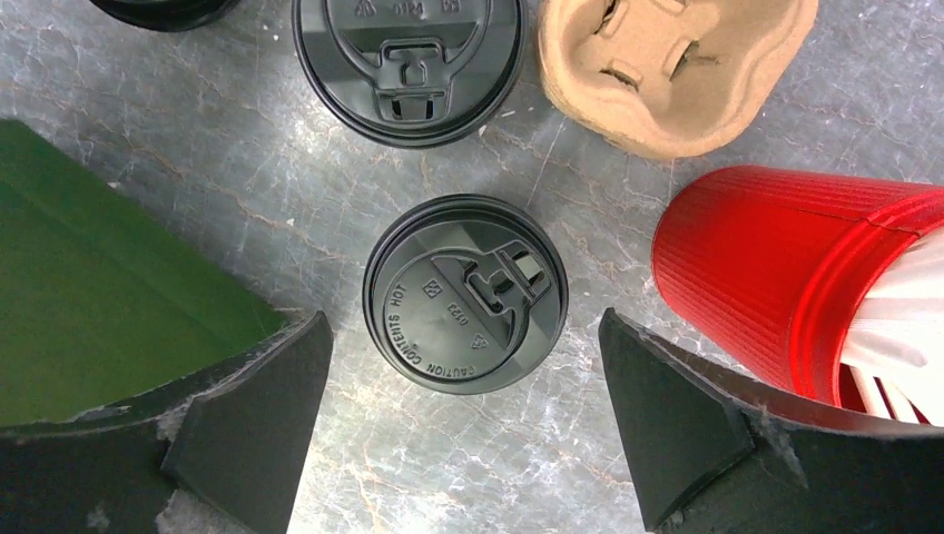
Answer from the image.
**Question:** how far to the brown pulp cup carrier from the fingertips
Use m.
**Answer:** 0.182 metres

